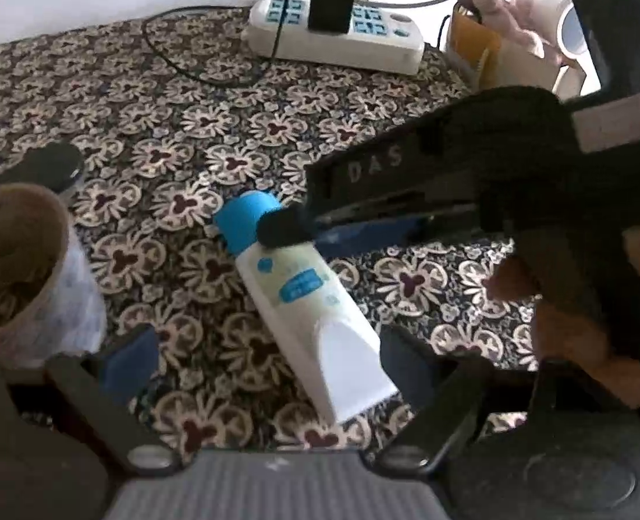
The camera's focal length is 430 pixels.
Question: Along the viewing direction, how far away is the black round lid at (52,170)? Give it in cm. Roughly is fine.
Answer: 22

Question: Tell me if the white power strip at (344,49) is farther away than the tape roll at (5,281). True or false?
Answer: true

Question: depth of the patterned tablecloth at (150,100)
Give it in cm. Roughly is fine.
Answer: 30

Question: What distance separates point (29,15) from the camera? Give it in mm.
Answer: 336

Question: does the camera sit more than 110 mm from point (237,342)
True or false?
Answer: true

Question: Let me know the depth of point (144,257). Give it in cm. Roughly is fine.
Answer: 21

